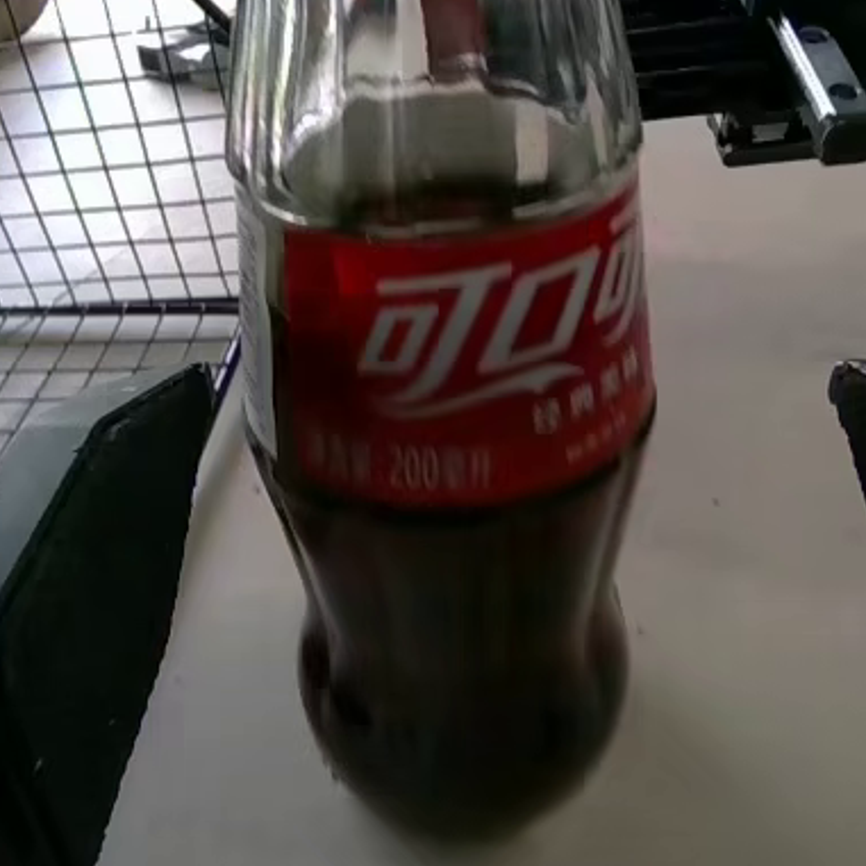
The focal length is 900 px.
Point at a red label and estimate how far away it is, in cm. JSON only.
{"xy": [467, 371], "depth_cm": 9.6}
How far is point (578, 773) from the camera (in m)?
0.143
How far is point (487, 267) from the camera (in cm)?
9.2
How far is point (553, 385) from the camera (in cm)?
9.9
